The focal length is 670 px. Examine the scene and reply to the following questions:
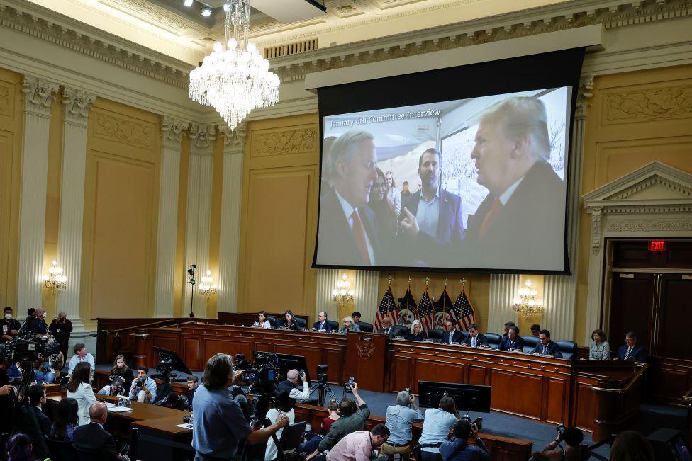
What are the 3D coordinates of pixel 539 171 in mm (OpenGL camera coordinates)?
(3733, 1137, -12852)

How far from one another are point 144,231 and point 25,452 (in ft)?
43.1

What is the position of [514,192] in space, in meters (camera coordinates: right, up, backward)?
(3.32, 0.75, -13.11)

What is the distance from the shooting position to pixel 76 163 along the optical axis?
1516 cm

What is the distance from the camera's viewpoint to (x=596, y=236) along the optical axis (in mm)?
12430

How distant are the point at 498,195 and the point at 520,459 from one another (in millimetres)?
7100

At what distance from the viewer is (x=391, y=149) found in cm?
1496

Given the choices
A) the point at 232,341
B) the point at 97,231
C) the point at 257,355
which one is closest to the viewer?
the point at 257,355

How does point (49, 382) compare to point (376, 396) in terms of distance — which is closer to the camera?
point (49, 382)

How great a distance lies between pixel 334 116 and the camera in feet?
52.1

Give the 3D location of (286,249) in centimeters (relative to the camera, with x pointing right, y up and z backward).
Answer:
(-151, -48, -1675)

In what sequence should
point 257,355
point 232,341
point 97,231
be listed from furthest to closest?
point 97,231, point 232,341, point 257,355

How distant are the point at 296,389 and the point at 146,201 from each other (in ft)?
33.6

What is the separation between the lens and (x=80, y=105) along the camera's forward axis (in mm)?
15203

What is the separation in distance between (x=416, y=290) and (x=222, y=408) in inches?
433

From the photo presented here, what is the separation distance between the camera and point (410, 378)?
1123 centimetres

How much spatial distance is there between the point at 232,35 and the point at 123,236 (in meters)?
5.76

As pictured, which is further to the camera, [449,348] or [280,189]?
[280,189]

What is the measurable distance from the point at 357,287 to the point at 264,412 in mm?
10464

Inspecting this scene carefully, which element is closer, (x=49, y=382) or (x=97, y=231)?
(x=49, y=382)

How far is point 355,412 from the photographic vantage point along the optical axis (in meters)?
6.50

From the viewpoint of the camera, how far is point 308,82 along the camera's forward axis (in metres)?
16.3

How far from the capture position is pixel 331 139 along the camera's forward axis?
1584cm
